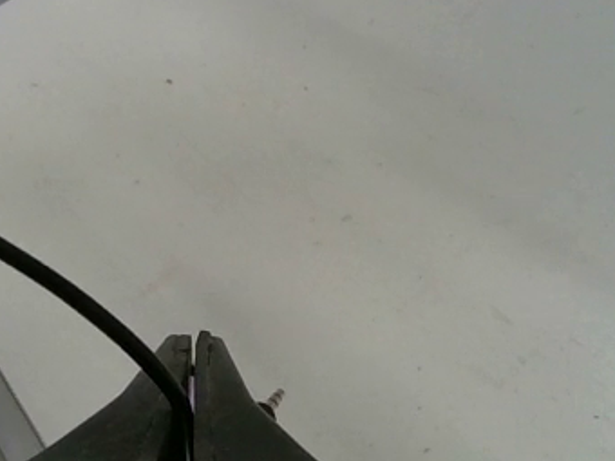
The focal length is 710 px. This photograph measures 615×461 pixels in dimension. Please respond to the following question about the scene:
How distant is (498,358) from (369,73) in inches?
9.14

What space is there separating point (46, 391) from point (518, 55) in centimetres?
35.5

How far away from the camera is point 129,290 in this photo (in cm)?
39.5

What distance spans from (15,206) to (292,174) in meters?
0.19

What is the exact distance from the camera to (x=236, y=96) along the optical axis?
1.639 ft

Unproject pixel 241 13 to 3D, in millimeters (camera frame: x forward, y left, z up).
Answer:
(571, 54, 172)

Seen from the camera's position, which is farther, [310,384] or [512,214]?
[512,214]

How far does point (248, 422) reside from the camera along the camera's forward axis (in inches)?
3.78

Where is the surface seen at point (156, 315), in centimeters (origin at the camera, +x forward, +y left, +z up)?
(38.0, 8.3, -4.7)

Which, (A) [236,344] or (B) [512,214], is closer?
(A) [236,344]

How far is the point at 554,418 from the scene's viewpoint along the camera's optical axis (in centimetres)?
31.1

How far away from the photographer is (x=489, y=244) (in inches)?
14.93

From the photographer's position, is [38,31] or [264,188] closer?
[264,188]

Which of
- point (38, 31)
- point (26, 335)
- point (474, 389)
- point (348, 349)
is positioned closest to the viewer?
point (474, 389)

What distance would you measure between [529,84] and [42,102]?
34.9cm

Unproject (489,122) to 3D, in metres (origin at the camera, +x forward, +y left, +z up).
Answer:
(0.441, -0.106, 0.064)

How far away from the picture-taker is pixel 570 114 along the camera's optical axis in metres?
0.43

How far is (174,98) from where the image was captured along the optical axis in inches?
20.11

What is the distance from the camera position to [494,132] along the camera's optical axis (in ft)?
1.43

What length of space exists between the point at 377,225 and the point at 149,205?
0.14 metres

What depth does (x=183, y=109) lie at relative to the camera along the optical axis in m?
0.50

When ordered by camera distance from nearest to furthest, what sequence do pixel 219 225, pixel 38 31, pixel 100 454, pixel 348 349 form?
pixel 100 454 < pixel 348 349 < pixel 219 225 < pixel 38 31

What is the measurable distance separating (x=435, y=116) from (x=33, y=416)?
0.29 metres
